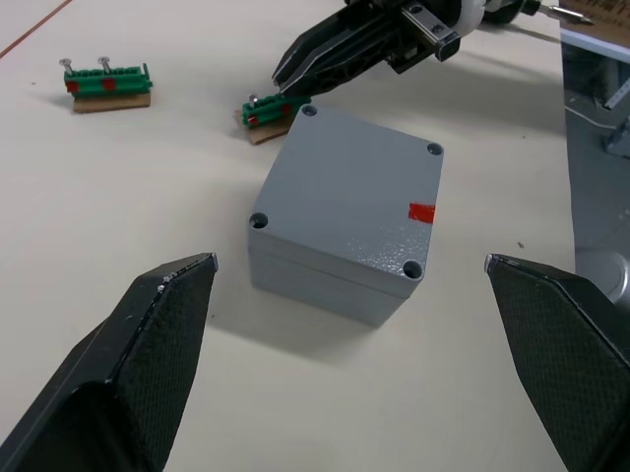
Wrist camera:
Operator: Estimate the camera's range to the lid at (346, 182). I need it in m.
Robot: 0.168 meters
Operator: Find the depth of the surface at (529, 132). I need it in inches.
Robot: 11.5 inches
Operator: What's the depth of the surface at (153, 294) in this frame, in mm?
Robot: 69 millimeters
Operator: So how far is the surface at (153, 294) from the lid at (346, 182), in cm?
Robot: 11.3 centimeters
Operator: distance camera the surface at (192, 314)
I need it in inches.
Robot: 3.3 inches
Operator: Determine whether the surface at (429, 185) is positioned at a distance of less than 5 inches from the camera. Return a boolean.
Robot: false
